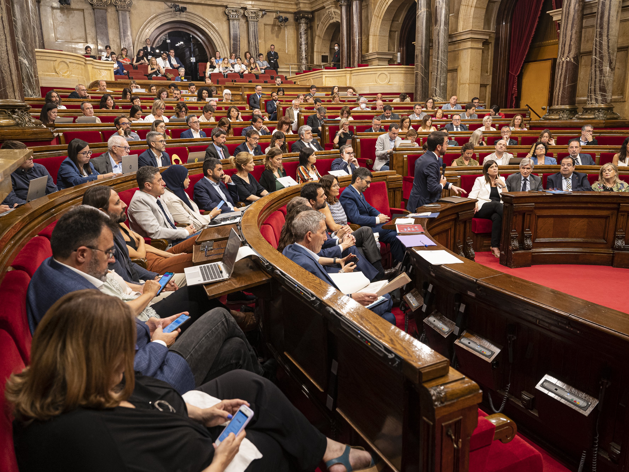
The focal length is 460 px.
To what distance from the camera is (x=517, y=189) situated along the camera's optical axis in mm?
4719

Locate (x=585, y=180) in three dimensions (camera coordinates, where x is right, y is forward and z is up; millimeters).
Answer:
(2904, 4880, 590)

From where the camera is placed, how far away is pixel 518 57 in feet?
38.7

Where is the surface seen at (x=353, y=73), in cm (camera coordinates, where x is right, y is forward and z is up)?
(123, 1452, 519)

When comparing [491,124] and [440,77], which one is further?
[440,77]

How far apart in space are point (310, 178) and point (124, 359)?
4.17 metres

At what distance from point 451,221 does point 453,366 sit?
194 centimetres

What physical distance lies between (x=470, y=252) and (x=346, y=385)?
3.25 m

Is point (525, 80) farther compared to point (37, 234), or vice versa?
point (525, 80)

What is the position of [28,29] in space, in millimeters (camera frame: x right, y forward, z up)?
(-3987, 6354, 2877)

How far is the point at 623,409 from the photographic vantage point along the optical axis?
1.54m

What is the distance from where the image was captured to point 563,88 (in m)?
8.59

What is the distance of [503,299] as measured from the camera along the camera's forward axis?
1.90m

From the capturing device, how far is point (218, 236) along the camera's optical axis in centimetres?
263

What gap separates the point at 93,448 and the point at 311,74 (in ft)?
51.7

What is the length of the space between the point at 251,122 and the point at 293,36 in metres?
12.9

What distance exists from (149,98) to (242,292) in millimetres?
7831

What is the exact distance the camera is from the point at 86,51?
13287 mm

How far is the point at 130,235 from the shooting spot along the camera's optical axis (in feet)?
9.09

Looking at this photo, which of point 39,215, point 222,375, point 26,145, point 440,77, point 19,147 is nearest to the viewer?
point 222,375

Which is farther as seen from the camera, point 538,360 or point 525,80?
point 525,80

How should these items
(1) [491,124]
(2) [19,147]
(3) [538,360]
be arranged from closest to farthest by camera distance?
(3) [538,360] → (2) [19,147] → (1) [491,124]

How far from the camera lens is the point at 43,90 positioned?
990cm
